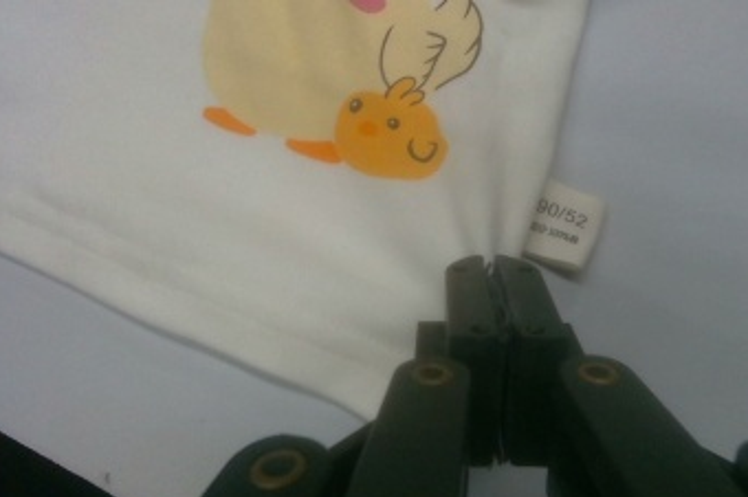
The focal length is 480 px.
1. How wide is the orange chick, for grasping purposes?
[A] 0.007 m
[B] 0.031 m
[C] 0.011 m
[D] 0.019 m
[B] 0.031 m
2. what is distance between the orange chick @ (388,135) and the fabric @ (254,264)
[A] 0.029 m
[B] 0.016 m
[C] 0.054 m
[C] 0.054 m
